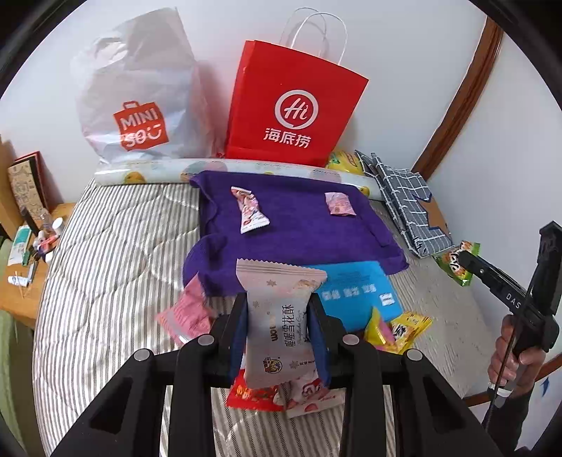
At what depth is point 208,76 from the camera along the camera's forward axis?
13.18 inches

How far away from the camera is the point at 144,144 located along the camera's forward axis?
293mm

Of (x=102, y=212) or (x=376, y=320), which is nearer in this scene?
(x=376, y=320)

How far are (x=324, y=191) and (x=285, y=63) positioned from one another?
27.0 centimetres

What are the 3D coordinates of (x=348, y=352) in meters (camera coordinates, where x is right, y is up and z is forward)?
(0.026, -0.039, 0.068)

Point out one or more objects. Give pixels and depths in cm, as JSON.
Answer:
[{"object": "striped bedcover", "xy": [105, 264], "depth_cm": 22.1}, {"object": "grey snowflake-pastry packet", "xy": [279, 316], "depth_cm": 11.0}, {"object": "purple towel", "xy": [299, 218], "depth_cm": 37.5}, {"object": "red paper bag", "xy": [292, 105], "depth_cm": 34.5}]

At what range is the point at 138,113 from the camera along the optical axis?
248 mm

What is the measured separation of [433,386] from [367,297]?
0.634 ft

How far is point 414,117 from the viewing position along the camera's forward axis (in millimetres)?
496

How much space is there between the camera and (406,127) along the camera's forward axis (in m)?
0.525

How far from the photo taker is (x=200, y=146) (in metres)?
0.359

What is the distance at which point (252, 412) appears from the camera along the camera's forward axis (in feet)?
0.554

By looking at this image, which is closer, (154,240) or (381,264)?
(154,240)

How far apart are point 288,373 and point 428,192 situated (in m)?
0.714

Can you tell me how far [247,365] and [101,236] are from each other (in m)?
0.291

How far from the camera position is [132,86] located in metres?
0.196

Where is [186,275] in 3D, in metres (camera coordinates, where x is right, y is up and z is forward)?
(-0.101, -0.035, 0.225)
